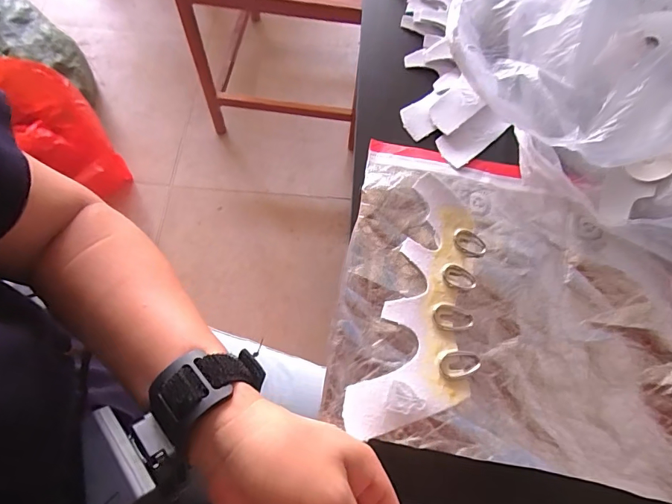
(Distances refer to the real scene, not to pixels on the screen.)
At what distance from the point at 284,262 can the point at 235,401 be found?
88.5cm

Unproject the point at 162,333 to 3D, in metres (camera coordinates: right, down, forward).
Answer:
(-0.096, 0.045, 0.235)

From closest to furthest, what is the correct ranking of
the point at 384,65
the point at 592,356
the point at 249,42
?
the point at 592,356 < the point at 384,65 < the point at 249,42

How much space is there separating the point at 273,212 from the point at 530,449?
37.94 inches

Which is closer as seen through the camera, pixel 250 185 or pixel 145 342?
pixel 145 342

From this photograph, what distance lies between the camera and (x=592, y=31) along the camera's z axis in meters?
0.351

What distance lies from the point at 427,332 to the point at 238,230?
91.4 centimetres

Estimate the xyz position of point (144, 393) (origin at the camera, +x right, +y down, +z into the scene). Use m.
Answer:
(-0.103, 0.076, 0.229)

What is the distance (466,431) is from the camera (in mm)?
298

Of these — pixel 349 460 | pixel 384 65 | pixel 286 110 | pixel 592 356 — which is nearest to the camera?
pixel 349 460

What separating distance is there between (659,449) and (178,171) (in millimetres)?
1207

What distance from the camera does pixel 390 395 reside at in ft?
0.987

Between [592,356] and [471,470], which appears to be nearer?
[471,470]

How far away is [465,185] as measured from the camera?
1.240 ft

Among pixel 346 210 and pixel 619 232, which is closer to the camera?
pixel 619 232

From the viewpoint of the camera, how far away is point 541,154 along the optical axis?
359 mm

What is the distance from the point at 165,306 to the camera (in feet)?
0.824

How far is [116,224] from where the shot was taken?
0.285 meters

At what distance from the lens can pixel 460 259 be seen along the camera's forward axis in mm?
350

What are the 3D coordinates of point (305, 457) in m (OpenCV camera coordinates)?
(-0.014, 0.095, 0.196)

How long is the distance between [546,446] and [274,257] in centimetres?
86.2

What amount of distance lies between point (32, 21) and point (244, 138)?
651mm

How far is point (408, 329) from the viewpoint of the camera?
0.327 metres
